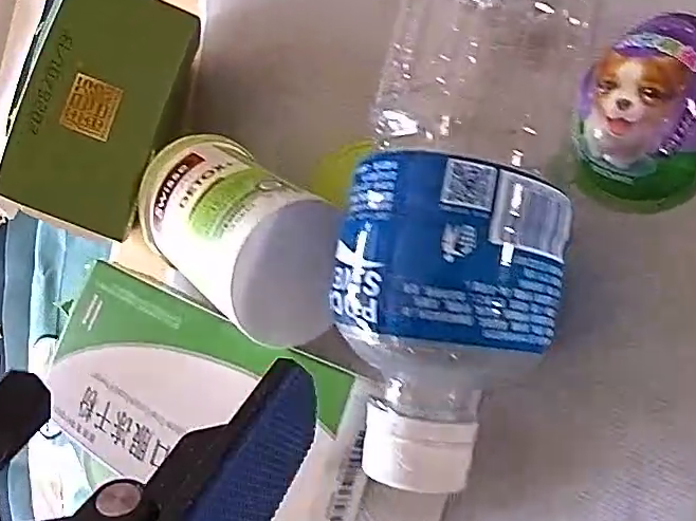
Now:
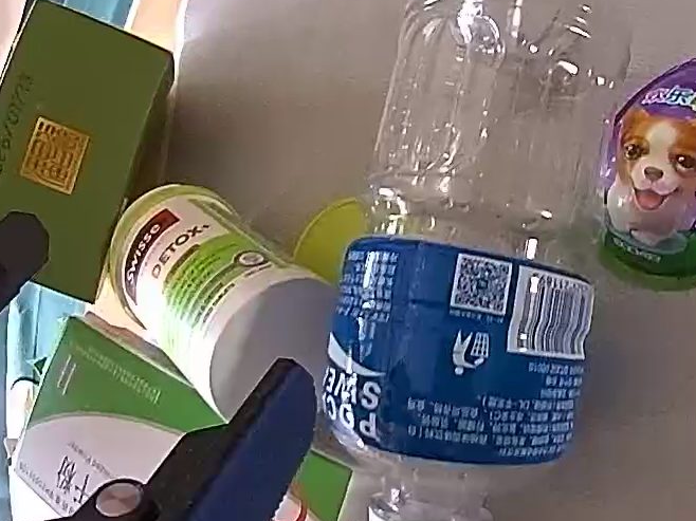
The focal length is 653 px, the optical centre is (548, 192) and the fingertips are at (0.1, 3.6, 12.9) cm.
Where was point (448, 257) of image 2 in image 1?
[440, 162]
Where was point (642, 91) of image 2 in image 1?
[615, 39]
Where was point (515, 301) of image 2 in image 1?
[498, 199]
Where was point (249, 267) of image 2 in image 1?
[267, 191]
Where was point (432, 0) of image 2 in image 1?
out of view
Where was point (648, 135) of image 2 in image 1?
[619, 72]
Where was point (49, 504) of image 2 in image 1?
[69, 435]
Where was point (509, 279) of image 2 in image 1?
[493, 180]
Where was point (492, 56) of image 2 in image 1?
[481, 0]
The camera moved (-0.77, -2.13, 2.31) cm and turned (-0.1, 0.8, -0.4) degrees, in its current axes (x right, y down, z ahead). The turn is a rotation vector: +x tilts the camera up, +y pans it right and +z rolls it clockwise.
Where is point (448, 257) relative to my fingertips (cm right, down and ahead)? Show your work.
In image 1: (440, 162)
Lens distortion: small
With the camera's turn undone = (440, 162) rotated by (0.1, -0.8, 0.4) degrees = (431, 160)
Parallax in y = 160 - 257 = -97 px
Pixels from centre = 160 - 192 = -32 px
Depth = (focal length * move down - pixels from centre * move ahead) / parallax = (653 * (-2.13) - (-32) * 2.31) / (-97) = (-1390.89 - (-73.92)) / (-97) = -1316.97 / (-97) = 13.6 cm
Right of the camera = (x - centre x) * depth / focal length = (448 - 548) * 13.6 / 653 = -2.1 cm
Down from the camera = (y - centre y) * depth / focal length = (257 - 192) * 13.6 / 653 = 1.4 cm
Offset = (right, down, depth) - fingertips = (-2.1, 1.4, 13.6) - (0.1, 3.6, 12.9) = (-2.2, -2.2, 0.7) cm
If I closed now, would that point be between the fingertips? no
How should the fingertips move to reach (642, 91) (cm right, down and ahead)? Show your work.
In image 1: (615, 39)
Lens distortion: small
With the camera's turn undone = (615, 39) rotated by (0.1, -0.8, 0.4) degrees = (607, 38)
Parallax in y = 38 - 91 = -53 px
Pixels from centre = 38 - 192 = -154 px
Depth = (focal length * move down - pixels from centre * move ahead) / parallax = (653 * (-2.13) - (-154) * 2.31) / (-53) = (-1390.89 - (-355.74)) / (-53) = -1035.15 / (-53) = 19.5 cm
Right of the camera = (x - centre x) * depth / focal length = (642 - 548) * 19.5 / 653 = 2.8 cm
Down from the camera = (y - centre y) * depth / focal length = (91 - 192) * 19.5 / 653 = -3.0 cm
Offset = (right, down, depth) - fingertips = (2.8, -3.0, 19.5) - (0.1, 3.6, 12.9) = (2.7, -6.6, 6.6) cm
If I closed now, would that point be between the fingertips? no
